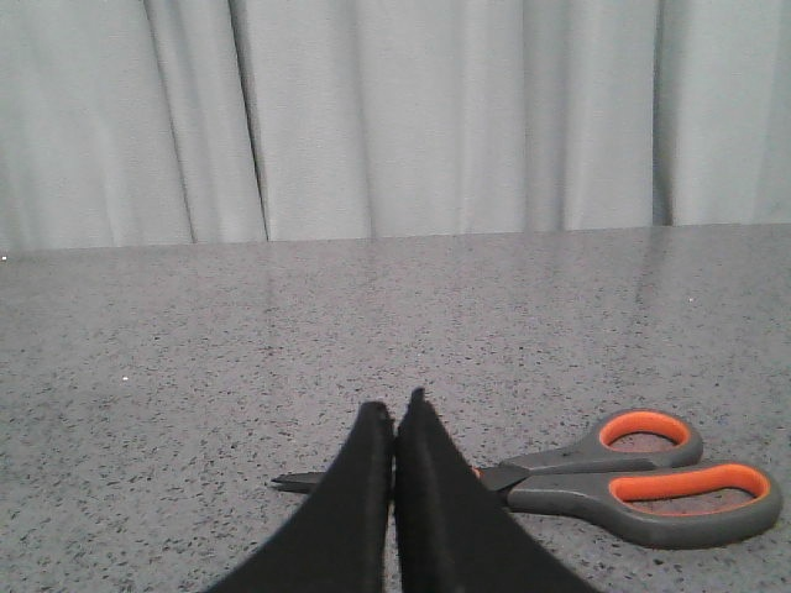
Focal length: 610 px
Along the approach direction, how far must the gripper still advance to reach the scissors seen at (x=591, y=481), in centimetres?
10.0 centimetres

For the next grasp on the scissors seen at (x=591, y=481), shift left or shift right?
Right

